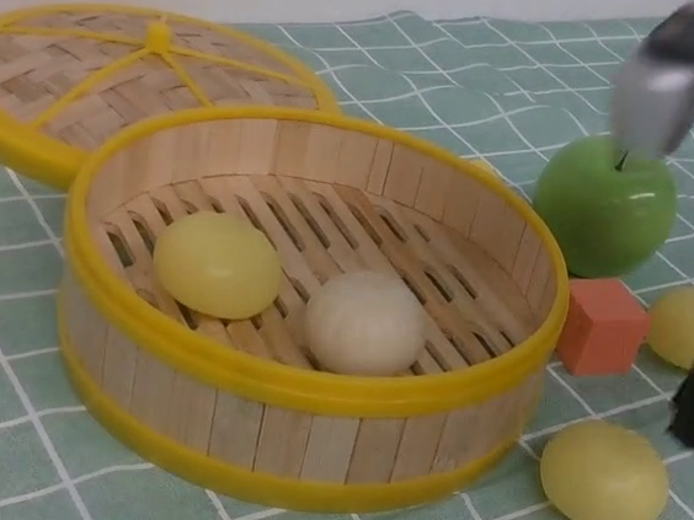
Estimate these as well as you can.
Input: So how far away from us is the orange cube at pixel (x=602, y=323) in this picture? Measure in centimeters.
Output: 52.8 cm
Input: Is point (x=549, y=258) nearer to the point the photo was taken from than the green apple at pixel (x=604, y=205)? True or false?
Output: true
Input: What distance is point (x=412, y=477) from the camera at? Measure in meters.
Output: 0.436 m
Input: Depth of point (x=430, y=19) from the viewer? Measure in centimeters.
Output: 93.3 cm
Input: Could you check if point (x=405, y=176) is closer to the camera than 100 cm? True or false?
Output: true
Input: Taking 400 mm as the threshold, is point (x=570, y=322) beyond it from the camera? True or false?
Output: true
